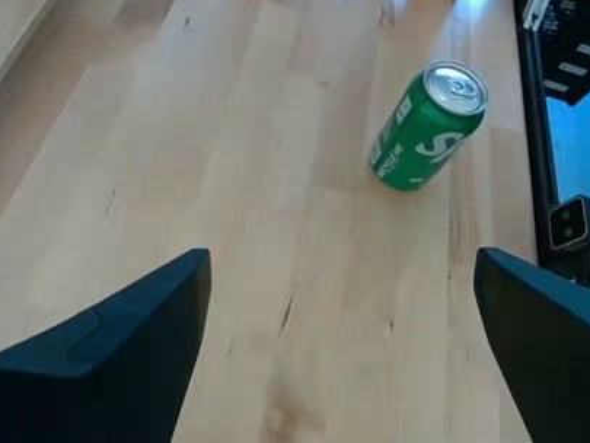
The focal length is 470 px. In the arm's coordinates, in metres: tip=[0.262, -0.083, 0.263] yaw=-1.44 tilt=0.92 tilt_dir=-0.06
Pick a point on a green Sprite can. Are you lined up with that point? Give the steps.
Green Sprite can: pixel (437, 117)
Spot straight below the gripper: (218, 406)
Gap right in the picture ≈ 0.139 m
Gap up in the picture ≈ 0.193 m
Picture right, in the arm's axes = (cos(yaw), sin(yaw)) = (cos(-1.44), sin(-1.44)) = (0.130, -0.991)
Picture up, in the arm's axes = (-sin(yaw), cos(yaw)) = (0.991, 0.130)
Move = gap right * picture right + gap up * picture up = 0.139 * (0.130, -0.991) + 0.193 * (0.991, 0.130) = (0.209, -0.113) m
Goal = tip + move = (0.262, -0.083) + (0.209, -0.113) = (0.471, -0.196) m
Distance to move = sqrt(0.209^2 + (-0.113)^2) = 0.238 m
Lined up (within 0.02 m)? 0.238 >= 0.02, so no
